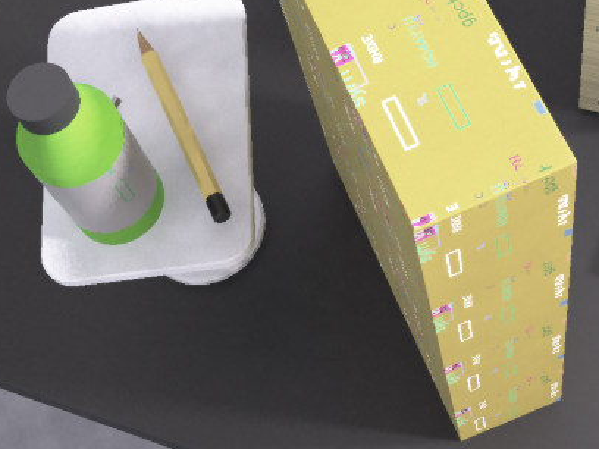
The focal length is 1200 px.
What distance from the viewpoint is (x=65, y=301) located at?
0.760m

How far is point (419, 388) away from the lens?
0.696 m

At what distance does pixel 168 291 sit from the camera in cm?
75.0

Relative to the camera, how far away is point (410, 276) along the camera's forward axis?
1.711 ft

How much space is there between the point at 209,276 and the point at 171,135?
0.128 metres

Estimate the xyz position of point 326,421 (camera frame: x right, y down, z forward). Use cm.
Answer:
(1.6, 11.5, 69.7)

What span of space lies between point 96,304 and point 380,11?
36.5 cm

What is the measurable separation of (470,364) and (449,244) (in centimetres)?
14.4

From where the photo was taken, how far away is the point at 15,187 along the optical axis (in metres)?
0.803

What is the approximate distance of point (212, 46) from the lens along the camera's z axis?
661 millimetres

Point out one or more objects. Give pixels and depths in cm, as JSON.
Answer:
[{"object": "bottle", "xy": [84, 154], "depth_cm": 54.5}, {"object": "box", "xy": [436, 153], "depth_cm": 42.6}, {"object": "pencil", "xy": [184, 132], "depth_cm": 63.0}]

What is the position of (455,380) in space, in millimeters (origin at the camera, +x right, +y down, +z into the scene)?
(75, 75, 578)

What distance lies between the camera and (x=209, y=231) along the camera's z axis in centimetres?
61.4

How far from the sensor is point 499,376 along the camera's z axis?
1.961 ft
